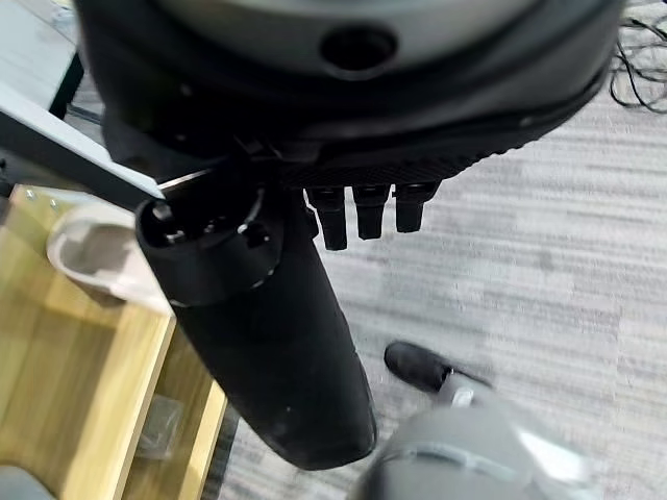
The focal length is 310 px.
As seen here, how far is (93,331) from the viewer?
0.416m

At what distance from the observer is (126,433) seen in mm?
365

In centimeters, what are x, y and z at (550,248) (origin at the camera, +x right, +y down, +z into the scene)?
(38.6, -1.8, 56.1)

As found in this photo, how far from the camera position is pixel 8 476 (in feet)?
1.206

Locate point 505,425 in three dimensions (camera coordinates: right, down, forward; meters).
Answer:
(0.116, 0.112, 0.212)

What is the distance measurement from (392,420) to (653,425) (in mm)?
389

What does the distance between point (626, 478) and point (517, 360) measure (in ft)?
0.690

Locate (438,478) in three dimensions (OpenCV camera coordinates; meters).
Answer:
(0.056, 0.116, 0.167)

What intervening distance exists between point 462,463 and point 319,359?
15.5 centimetres

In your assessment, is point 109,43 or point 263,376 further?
point 263,376

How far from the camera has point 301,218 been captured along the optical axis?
0.221ft

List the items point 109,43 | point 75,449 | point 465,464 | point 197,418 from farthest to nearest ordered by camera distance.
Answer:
1. point 197,418
2. point 75,449
3. point 465,464
4. point 109,43

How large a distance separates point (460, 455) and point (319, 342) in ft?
0.521

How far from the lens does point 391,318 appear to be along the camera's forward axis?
596 mm

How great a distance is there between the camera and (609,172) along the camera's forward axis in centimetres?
56.0

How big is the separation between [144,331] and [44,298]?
0.172m

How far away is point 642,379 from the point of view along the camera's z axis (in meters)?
0.484

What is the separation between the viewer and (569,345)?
0.520 metres

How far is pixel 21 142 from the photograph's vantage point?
0.743ft

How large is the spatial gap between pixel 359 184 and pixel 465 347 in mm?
560

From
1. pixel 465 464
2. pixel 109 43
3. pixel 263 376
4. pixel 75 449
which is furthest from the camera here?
pixel 75 449

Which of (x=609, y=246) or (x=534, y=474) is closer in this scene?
(x=534, y=474)

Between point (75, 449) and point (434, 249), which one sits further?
point (434, 249)
